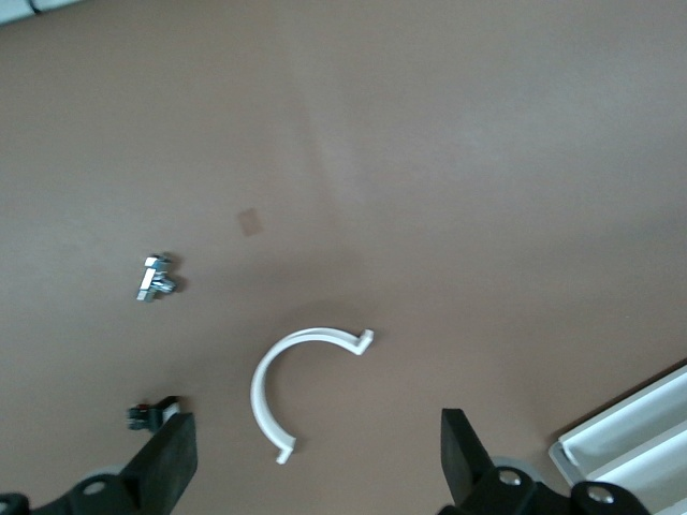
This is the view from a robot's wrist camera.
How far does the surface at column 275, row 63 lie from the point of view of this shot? approximately 46.1cm
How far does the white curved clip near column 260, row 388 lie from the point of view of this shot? approximately 50.5cm
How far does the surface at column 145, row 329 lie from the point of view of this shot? approximately 51.3cm
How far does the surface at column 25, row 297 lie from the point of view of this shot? approximately 51.3cm
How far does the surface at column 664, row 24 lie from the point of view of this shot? approximately 43.9cm
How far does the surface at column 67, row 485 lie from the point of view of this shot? approximately 54.7cm
